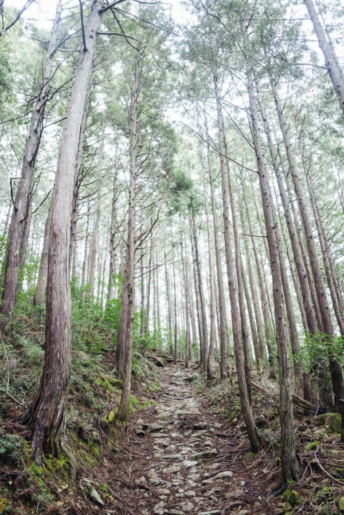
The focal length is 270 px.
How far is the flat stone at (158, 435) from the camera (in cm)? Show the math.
Opposite edges: (151, 436), (167, 434)
Actual size ~ 33.6 cm
Size in the image = sqrt((167 - 151)**2 + (436 - 434)**2) = 16 px
Depth = focal length * actual size / size in the image = 270 * 33.6 / 16 = 567.0 cm
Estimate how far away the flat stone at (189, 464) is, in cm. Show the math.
Opposite edges: (182, 462), (197, 464)
Actual size ~ 25.5 cm
Size in the image = sqrt((197 - 182)**2 + (464 - 462)**2) = 15 px
Depth = focal length * actual size / size in the image = 270 * 25.5 / 15 = 459.0 cm
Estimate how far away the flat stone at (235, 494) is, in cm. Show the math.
Opposite edges: (225, 497), (244, 491)
Actual size ~ 25.3 cm
Size in the image = sqrt((244 - 225)**2 + (497 - 491)**2) = 20 px
Depth = focal length * actual size / size in the image = 270 * 25.3 / 20 = 341.6 cm
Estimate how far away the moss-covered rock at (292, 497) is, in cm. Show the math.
Opposite edges: (283, 492), (299, 502)
Actual size ~ 20.1 cm
Size in the image = sqrt((299 - 283)**2 + (502 - 492)**2) = 19 px
Depth = focal length * actual size / size in the image = 270 * 20.1 / 19 = 285.6 cm
